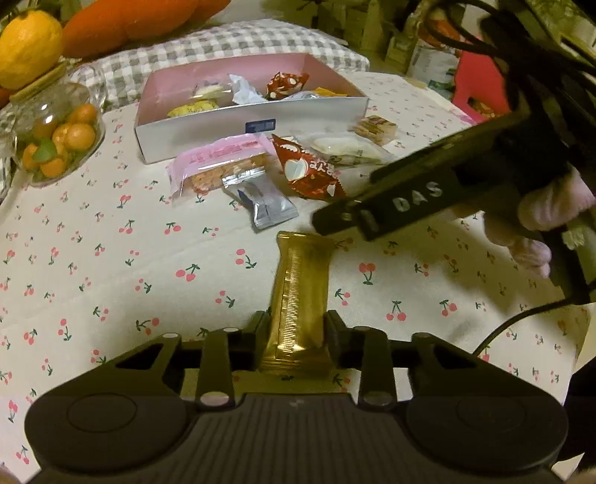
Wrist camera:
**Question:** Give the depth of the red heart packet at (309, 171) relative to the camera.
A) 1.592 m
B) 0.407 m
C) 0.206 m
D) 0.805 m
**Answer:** C) 0.206 m

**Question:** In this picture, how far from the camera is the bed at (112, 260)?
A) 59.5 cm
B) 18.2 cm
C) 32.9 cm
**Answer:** B) 18.2 cm

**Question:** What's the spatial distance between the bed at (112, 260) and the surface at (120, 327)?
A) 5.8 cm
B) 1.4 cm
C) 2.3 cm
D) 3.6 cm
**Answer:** A) 5.8 cm

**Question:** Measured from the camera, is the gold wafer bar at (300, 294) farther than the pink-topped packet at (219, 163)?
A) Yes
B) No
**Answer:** B) No

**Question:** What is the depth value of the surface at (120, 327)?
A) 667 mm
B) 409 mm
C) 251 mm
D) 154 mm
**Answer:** D) 154 mm

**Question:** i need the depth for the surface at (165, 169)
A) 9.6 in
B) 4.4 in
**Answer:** A) 9.6 in

